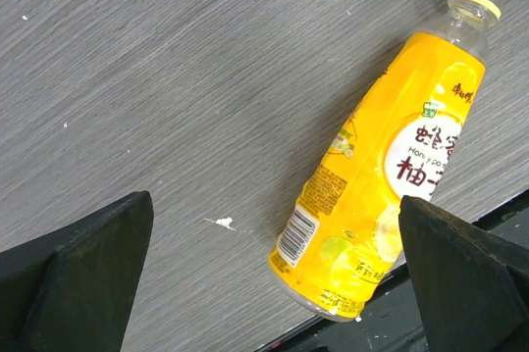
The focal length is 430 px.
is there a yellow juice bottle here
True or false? true
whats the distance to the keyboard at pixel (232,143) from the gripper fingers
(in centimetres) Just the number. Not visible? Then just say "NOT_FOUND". NOT_FOUND
